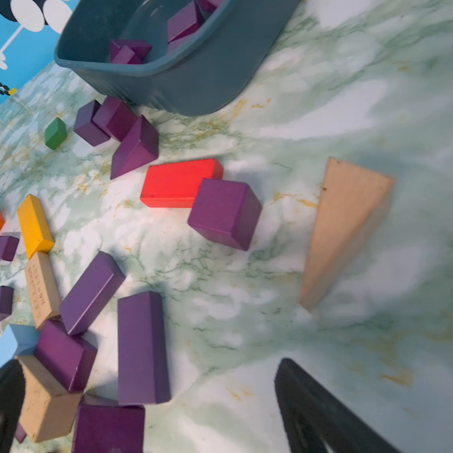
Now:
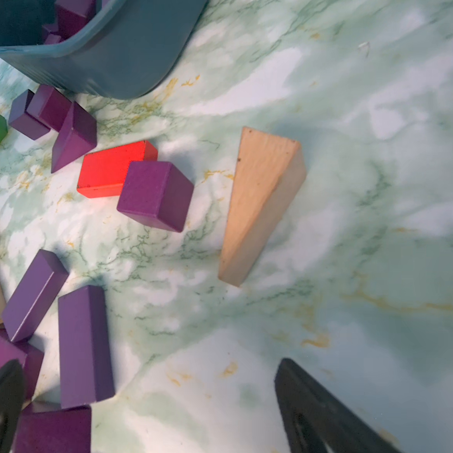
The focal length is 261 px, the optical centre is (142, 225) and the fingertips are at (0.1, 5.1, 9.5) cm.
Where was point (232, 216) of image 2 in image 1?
[315, 243]
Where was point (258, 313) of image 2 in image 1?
[331, 341]
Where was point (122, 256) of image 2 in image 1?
[182, 267]
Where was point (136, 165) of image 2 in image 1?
[210, 183]
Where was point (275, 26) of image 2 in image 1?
[357, 56]
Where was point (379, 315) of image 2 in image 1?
out of view
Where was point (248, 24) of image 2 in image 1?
[327, 52]
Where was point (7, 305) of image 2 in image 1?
[65, 300]
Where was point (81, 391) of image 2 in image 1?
[139, 391]
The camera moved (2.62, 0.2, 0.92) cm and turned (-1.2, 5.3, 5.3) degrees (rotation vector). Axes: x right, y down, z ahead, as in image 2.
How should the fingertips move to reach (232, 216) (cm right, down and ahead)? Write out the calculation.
In image 1: (315, 243)
Lens distortion: small
Corrected for the turn = (315, 243) rotated by (1.2, -5.3, -5.3) degrees = (283, 223)
Disparity in x = 283 - 232 = 51 px
Pixels from centre = 283 - 142 = 141 px
Depth = (focal length · move right - pixels from centre · move ahead) / disparity = (261 · 2.62 - 141 · 0.92) / 51 = (683.82 - 129.72) / 51 = 554.1 / 51 = 10.9 cm
Right of the camera = (x - centre x) · depth / focal length = (232 - 142) · 10.9 / 261 = 3.8 cm
Down from the camera = (y - centre y) · depth / focal length = (216 - 225) · 10.9 / 261 = -0.4 cm
Offset = (right, down, depth) - fingertips = (3.8, -0.4, 10.9) - (0.1, 5.1, 9.5) = (3.7, -5.5, 1.4) cm
Between the fingers? no
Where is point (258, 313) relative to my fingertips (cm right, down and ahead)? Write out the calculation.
In image 1: (331, 341)
Lens distortion: small
Corrected for the turn = (331, 341) rotated by (1.2, -5.3, -5.3) degrees = (304, 312)
Disparity in x = 304 - 258 = 46 px
Pixels from centre = 304 - 142 = 162 px
Depth = (focal length · move right - pixels from centre · move ahead) / disparity = (261 · 2.62 - 162 · 0.92) / 46 = (683.82 - 149.04) / 46 = 534.78 / 46 = 11.6 cm
Right of the camera ≈ 5.2 cm
Down from the camera ≈ 3.7 cm
Offset = (right, down, depth) - fingertips = (5.2, 3.7, 11.6) - (0.1, 5.1, 9.5) = (5.1, -1.4, 2.1) cm
Between the fingers? no
